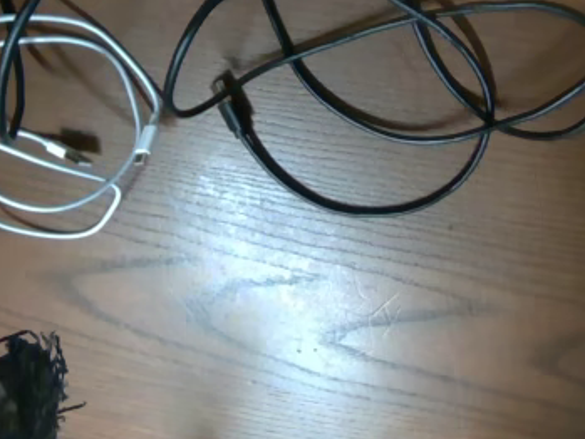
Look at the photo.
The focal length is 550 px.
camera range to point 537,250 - 0.329 m
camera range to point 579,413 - 0.371 m
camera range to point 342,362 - 0.382 m
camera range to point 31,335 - 0.412 m
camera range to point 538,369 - 0.362 m
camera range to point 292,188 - 0.334 m
